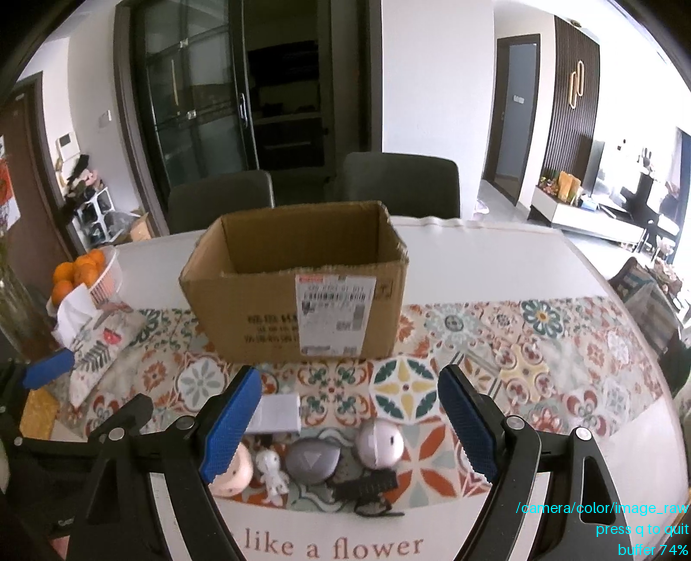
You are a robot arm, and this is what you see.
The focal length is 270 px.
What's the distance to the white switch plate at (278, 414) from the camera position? 272 millimetres
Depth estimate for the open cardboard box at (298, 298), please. 257 millimetres
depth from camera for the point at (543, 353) 328 millimetres
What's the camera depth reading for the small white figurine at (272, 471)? 221 millimetres
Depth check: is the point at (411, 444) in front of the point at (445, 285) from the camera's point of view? yes
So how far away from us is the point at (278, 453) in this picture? 254 millimetres
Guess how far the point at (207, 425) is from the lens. 71 millimetres
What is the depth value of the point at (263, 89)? 1868 millimetres
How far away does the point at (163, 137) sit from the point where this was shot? 1148 millimetres
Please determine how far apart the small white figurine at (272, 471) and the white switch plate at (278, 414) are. 68 millimetres
